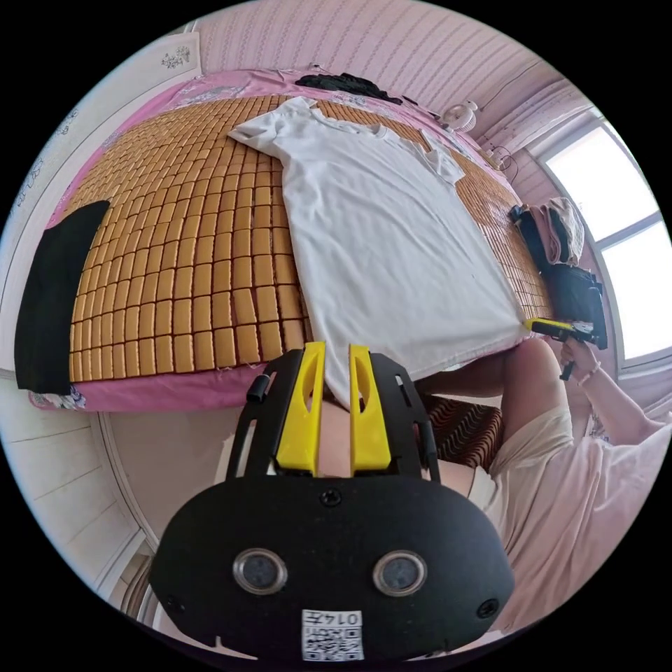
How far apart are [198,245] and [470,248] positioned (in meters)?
0.59

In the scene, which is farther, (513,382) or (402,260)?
(513,382)

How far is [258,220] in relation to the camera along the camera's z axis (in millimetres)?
255

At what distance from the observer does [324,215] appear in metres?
0.29

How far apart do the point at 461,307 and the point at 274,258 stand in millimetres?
357

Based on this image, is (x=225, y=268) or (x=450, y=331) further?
(x=450, y=331)

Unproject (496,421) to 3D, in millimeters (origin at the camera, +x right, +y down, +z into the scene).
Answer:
(398, 196, 376)

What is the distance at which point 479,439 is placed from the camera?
36.2 centimetres

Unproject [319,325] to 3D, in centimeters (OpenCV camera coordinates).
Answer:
(-2.4, -2.3, 25.3)

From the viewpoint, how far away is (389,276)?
30.5 cm

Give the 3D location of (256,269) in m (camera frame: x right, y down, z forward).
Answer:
(-0.111, -0.101, 0.245)

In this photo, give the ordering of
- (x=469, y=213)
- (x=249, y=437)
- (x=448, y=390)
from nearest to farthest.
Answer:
(x=249, y=437) → (x=469, y=213) → (x=448, y=390)

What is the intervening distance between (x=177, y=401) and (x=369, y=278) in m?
0.34

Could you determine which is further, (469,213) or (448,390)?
(448,390)

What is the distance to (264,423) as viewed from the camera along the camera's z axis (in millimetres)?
71

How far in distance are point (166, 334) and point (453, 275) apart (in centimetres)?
51.3

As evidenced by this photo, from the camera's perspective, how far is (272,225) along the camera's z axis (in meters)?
0.26

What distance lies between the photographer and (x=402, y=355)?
296mm

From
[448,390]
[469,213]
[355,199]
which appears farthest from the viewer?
[448,390]

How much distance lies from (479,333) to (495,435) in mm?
264

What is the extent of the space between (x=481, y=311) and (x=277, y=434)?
0.47m

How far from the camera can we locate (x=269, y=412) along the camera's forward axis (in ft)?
0.25

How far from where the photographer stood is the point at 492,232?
51.1 cm
